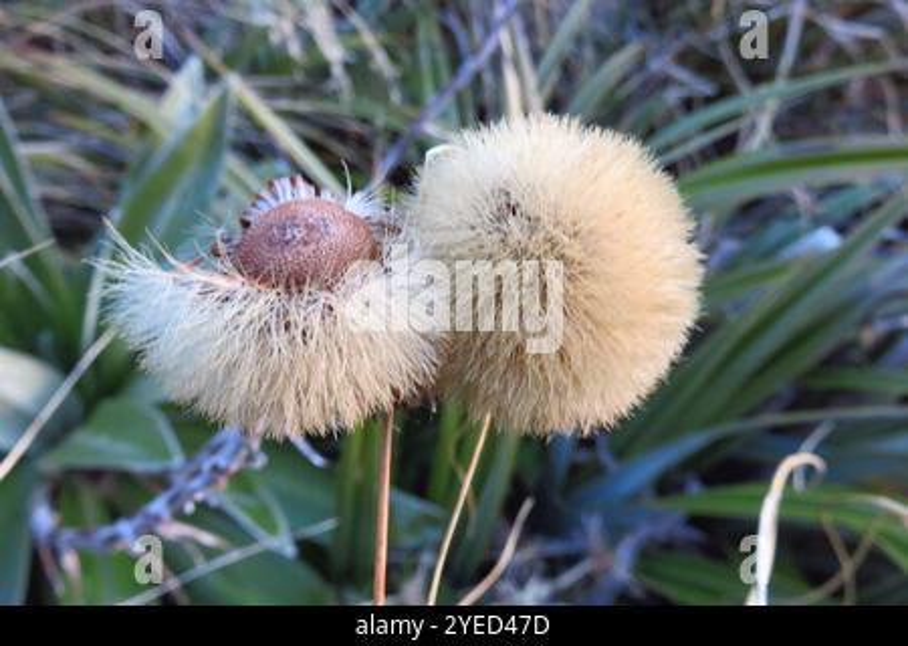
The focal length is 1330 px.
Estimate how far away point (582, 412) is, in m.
0.16
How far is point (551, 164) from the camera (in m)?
0.16
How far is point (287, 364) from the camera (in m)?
0.16
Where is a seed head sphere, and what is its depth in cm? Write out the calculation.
Position in the image: (277, 319)
Opposite edges: (107, 307), (430, 336)
Apparent size = √((430 − 107)² + (336 − 307)²) = 324 px
Real size ≈ 3.9 cm
Distance from the camera = focal length × real size / apparent size = 1330 × 3.9 / 324 = 16.0 cm
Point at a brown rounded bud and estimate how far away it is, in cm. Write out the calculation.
Position in the image: (303, 245)
Opposite edges: (233, 253), (372, 237)
Apparent size = √((372 − 233)² + (253 − 237)²) = 140 px
Real size ≈ 1.7 cm
Distance from the camera = focal length × real size / apparent size = 1330 × 1.7 / 140 = 16.1 cm
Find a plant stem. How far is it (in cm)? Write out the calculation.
Position in the image: (384, 509)
Opposite edges: (378, 604), (392, 408)
Apparent size = √((392 − 378)² + (604 − 408)²) = 196 px
Real size ≈ 2.4 cm
Distance from the camera = focal length × real size / apparent size = 1330 × 2.4 / 196 = 16.3 cm
